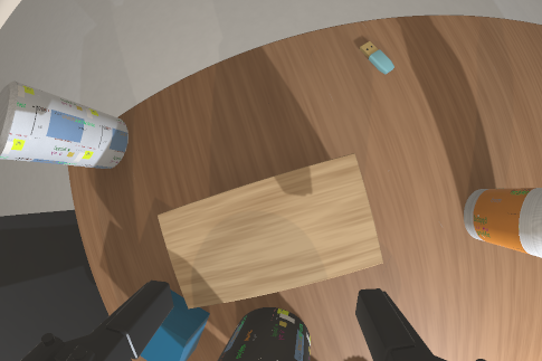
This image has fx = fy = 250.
**Estimate the straight-line distance from the gripper tips to the can seen at [54, 130]. No need to be exact.**
18 centimeters

**Estimate the straight-line distance from the gripper tips to the bottle. No need to be exact.**
16 centimeters

**Estimate the straight-line distance from the gripper tips to the USB stick. No need to be exact.**
20 centimeters

**Estimate the straight-line distance from the gripper tips to the block seen at [273, 234]. No need to be exact.**
4 centimeters

**Estimate the straight-line distance from the gripper tips to the cube seen at [176, 336]. No need to be exact.**
12 centimeters

**Estimate the straight-line distance from the gripper tips to point [487, 50]. No need to be exact.**
31 centimeters

**How far ahead, along the approach direction, is point [374, 83] from the gripper fingers? No need to be exact.**
12 centimeters

